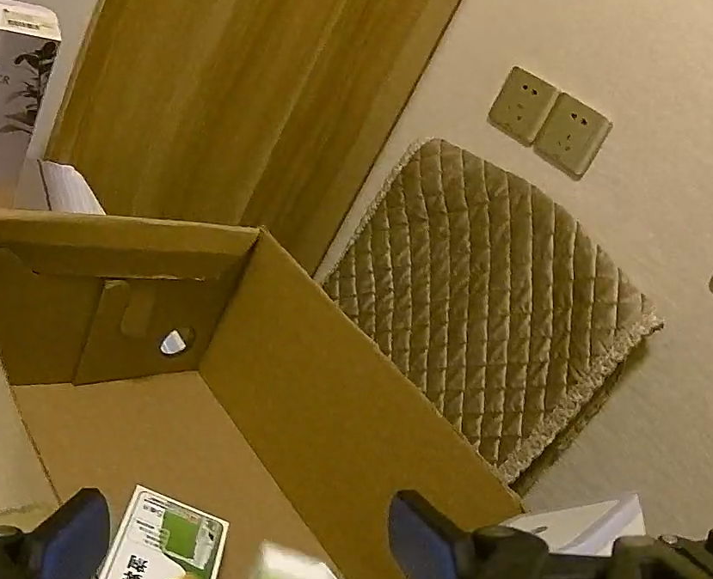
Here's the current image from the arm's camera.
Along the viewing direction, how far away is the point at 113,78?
roughly 649 millimetres
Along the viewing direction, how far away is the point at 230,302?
roughly 452 millimetres
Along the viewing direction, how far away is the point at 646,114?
roughly 724 millimetres
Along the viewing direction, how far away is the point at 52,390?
roughly 384 millimetres
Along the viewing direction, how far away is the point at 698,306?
roughly 677 millimetres
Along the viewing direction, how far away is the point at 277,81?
roughly 794 millimetres
